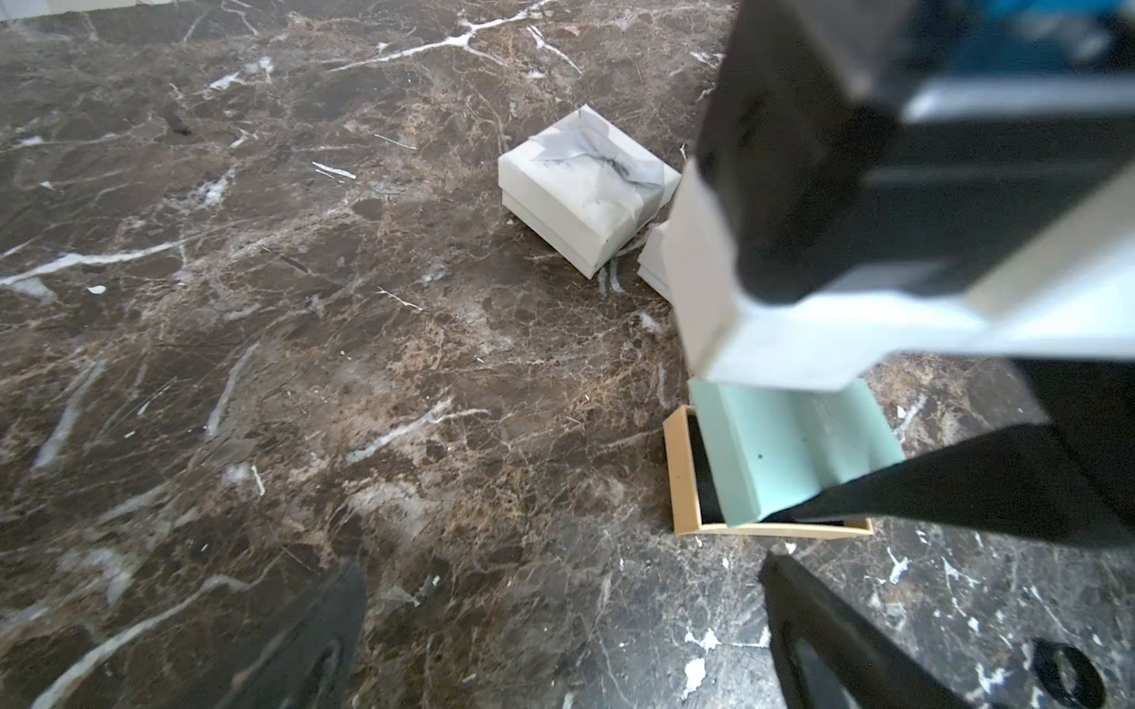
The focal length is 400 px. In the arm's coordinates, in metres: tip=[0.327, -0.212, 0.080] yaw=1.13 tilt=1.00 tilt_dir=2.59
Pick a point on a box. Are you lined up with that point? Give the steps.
Box: at (687, 461)
Spot straight below the gripper: (532, 585)
Offset right in the picture ≈ 0.061 m
Offset up in the picture ≈ 0.042 m
Picture right, in the arm's axes = (cos(yaw), sin(yaw)) = (cos(1.13), sin(1.13)) = (0.427, 0.904)
Picture up, in the arm's axes = (-sin(yaw), cos(yaw)) = (-0.904, 0.427)
Move = offset right × picture right + offset up × picture up = 0.061 × (0.427, 0.904) + 0.042 × (-0.904, 0.427) = (-0.012, 0.073) m
Target = tip + move = (0.327, -0.212) + (-0.012, 0.073) = (0.315, -0.139) m
Length of the move = √((-0.012)² + 0.073²) = 0.074 m
Lined up (within 0.02 m)? 0.074 ≥ 0.02, so no
